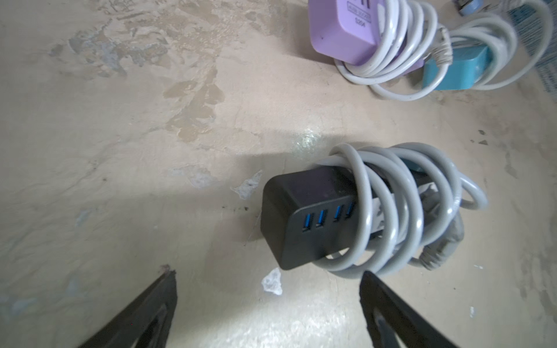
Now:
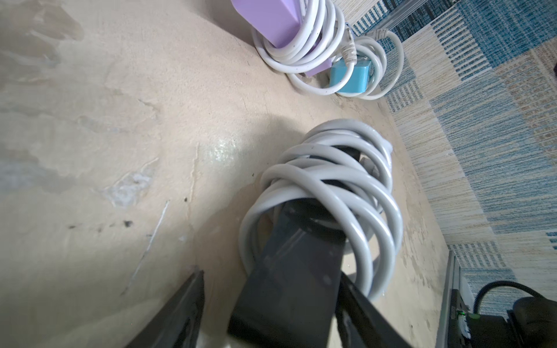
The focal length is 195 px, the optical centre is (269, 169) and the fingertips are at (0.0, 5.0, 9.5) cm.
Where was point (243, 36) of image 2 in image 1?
[324, 59]
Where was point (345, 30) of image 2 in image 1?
[437, 31]
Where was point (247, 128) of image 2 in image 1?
[323, 143]
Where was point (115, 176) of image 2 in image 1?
[240, 181]
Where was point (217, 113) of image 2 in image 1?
[299, 133]
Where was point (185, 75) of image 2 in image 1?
[278, 108]
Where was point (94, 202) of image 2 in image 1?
[232, 195]
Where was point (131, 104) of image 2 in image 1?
[247, 136]
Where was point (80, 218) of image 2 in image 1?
[226, 203]
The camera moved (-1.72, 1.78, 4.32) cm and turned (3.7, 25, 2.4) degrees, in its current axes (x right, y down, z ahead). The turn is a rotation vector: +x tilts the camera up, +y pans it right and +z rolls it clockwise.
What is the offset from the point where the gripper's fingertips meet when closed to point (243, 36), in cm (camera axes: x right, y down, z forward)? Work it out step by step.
Same point in image 1: (324, 59)
Lens distortion: small
Corrected for the turn = (324, 59) rotated by (-3.7, -25, -2.4) degrees = (233, 77)
Shift in y = 77 - 36 = 41 px
Pixels from centre = 77 - 169 = -92 px
Depth = (focal length * move down - pixels from centre * move ahead) / shift = (195 * 1.78 - (-92) * 4.32) / 41 = (347.1 - (-397.44)) / 41 = 744.54 / 41 = 18.2 cm
Right of the camera ≈ -2.4 cm
Down from the camera ≈ -11.6 cm
From the fingertips = (right, down, depth) - fingertips = (-2.4, -11.6, 18.2) - (0.0, 5.0, 9.5) = (-2.4, -16.6, 8.7) cm
Is that point where the fingertips would close? no
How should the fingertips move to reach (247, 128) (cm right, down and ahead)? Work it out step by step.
Same point in image 1: (323, 143)
Lens distortion: small
Corrected for the turn = (323, 143) rotated by (-3.7, -25, -2.4) degrees = (235, 156)
Shift in y = 156 - 128 = 28 px
Pixels from centre = 156 - 169 = -13 px
Depth = (focal length * move down - pixels from centre * move ahead) / shift = (195 * 1.78 - (-13) * 4.32) / 28 = (347.1 - (-56.16)) / 28 = 403.26 / 28 = 14.4 cm
Right of the camera ≈ -1.6 cm
Down from the camera ≈ -2.8 cm
From the fingertips = (right, down, depth) - fingertips = (-1.6, -2.8, 14.4) - (0.0, 5.0, 9.5) = (-1.6, -7.8, 4.9) cm
Is that point where the fingertips would close? no
